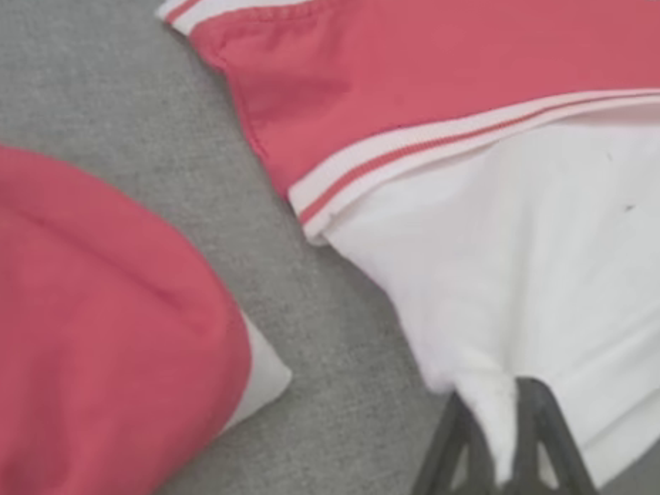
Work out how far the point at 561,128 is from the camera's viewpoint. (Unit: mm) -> About 166 mm.
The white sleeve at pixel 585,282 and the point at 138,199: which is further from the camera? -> The point at 138,199.
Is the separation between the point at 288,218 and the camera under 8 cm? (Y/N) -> N.
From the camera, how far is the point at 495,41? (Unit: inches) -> About 8.7 in.
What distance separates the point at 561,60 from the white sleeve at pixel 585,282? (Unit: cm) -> About 10.7 cm.
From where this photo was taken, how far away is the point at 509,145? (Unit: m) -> About 0.164 m.
